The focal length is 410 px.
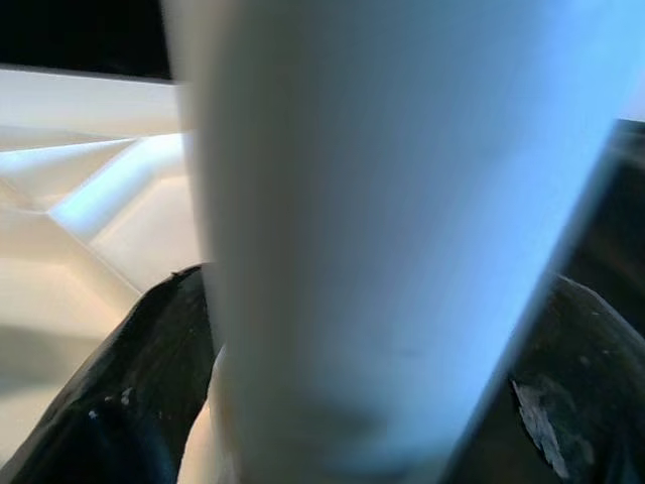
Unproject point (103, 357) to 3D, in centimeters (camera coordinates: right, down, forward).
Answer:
(-3.3, 1.8, 6.1)

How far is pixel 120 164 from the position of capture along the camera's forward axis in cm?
26.0

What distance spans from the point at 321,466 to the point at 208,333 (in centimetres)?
3.1

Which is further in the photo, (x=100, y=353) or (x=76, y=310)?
(x=76, y=310)

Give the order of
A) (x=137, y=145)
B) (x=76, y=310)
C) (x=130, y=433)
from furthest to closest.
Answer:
1. (x=137, y=145)
2. (x=76, y=310)
3. (x=130, y=433)

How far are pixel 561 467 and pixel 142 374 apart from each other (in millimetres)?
69

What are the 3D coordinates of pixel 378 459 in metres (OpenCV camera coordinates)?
(0.009, 0.034, 0.063)

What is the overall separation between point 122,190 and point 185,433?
205mm

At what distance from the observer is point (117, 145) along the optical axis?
0.918 feet

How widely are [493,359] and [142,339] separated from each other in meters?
0.058

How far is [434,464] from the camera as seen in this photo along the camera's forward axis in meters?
0.067

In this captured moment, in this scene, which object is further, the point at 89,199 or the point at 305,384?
the point at 89,199

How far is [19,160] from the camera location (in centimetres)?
25.2

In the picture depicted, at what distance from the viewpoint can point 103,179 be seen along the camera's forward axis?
0.242 meters

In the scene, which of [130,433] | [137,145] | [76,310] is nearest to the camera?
[130,433]

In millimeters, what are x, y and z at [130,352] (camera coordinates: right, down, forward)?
(-29, 17, 61)

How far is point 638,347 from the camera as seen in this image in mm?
61

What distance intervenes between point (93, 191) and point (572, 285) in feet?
0.786

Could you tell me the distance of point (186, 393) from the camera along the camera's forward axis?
0.072 meters

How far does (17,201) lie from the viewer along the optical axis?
0.737 feet

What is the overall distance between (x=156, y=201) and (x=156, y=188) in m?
0.017

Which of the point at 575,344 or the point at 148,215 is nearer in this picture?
the point at 575,344

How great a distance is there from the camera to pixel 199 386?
7.5 cm
